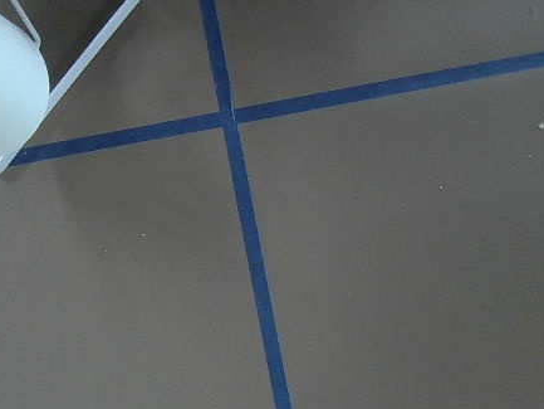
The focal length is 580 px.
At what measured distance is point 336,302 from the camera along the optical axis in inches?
14.71

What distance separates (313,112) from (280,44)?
1.90 inches

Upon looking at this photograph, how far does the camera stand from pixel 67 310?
1.179 ft

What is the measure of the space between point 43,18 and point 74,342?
20.8cm

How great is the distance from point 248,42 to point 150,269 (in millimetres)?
159

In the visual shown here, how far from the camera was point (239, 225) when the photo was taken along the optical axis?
373 mm

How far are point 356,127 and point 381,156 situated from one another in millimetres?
25

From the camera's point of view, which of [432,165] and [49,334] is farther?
[432,165]

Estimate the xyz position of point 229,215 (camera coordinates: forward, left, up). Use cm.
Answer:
(37.3, 2.7, -0.7)

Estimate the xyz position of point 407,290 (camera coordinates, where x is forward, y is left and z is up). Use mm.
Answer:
(378, -86, -55)

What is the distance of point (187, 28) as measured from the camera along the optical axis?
0.380 m

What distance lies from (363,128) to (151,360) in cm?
20.0

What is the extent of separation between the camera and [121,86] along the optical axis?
0.374 meters

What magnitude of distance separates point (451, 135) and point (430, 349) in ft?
0.451

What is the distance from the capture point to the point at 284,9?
38.6 cm

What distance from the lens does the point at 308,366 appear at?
36.9 cm

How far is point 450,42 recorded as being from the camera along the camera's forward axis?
39.3 cm

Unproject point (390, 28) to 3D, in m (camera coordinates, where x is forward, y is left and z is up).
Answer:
(0.391, -0.075, 0.112)

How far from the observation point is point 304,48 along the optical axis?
0.385m
